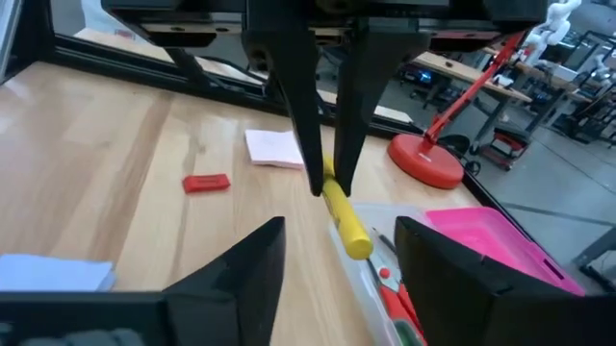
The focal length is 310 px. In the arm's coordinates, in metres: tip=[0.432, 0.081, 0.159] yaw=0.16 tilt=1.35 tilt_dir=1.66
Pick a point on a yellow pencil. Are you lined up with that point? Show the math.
Yellow pencil: at (351, 231)
Where the gripper would land if lowered vertically: (339, 227)
Error right in the image ≈ 0.004 m
Error up in the image ≈ -0.002 m
Image right, in the arm's axes = (cos(yaw), sin(yaw)) = (cos(0.16), sin(0.16)) = (0.987, 0.159)
Image up, in the arm's axes = (-sin(yaw), cos(yaw)) = (-0.159, 0.987)
Move = error right × image right + error up × image up = 0.004 × (0.987, 0.159) + (-0.002) × (-0.159, 0.987) = (0.004, -0.001) m
Target = tip + move = (0.432, 0.081) + (0.004, -0.001) = (0.436, 0.080) m
Distance to move = √(0.004² + (-0.001)²) = 0.004 m
Lined up (within 0.02 m)? 0.004 < 0.02, so yes
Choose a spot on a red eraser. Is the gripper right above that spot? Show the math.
Red eraser: at (197, 183)
Where the gripper would land if lowered vertically: (339, 227)
Error right in the image ≈ -0.090 m
Error up in the image ≈ 0.199 m
Image right, in the arm's axes = (cos(yaw), sin(yaw)) = (cos(0.16), sin(0.16)) = (0.987, 0.159)
Image up, in the arm's axes = (-sin(yaw), cos(yaw)) = (-0.159, 0.987)
Move = error right × image right + error up × image up = -0.090 × (0.987, 0.159) + 0.199 × (-0.159, 0.987) = (-0.120, 0.182) m
Target = tip + move = (0.432, 0.081) + (-0.120, 0.182) = (0.312, 0.263) m
Distance to move = √((-0.120)² + 0.182²) = 0.218 m
Lined up (within 0.02 m)? 0.218 ≥ 0.02, so no
